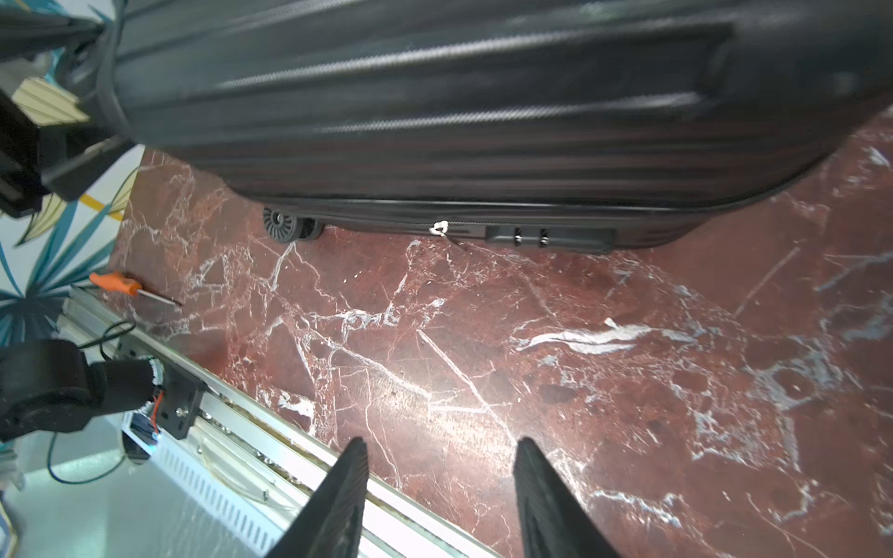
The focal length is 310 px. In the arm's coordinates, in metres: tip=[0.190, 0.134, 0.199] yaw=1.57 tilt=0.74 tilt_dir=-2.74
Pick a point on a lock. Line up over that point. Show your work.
Lock: pixel (545, 235)
Where the gripper would land: (515, 385)
Offset right in the image: about 0.033 m
Offset up in the image: about 0.094 m
Image right, in the arm's axes = (cos(yaw), sin(yaw)) = (cos(1.57), sin(1.57)) = (0.001, 1.000)
Image up, in the arm's axes = (-sin(yaw), cos(yaw)) = (-1.000, 0.001)
Move = offset right * image right + offset up * image up = 0.033 * (0.001, 1.000) + 0.094 * (-1.000, 0.001) = (-0.094, 0.033) m
Goal = tip + move = (0.190, 0.134) + (-0.094, 0.033) = (0.096, 0.167) m
Distance to move = sqrt((-0.094)^2 + 0.033^2) = 0.100 m
Lined up before the move (within 0.02 m)? 0.100 >= 0.02, so no
